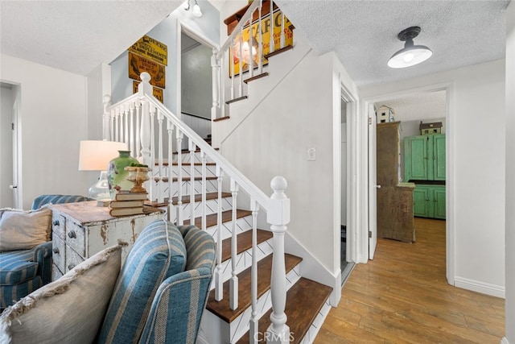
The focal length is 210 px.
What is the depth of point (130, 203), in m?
1.219
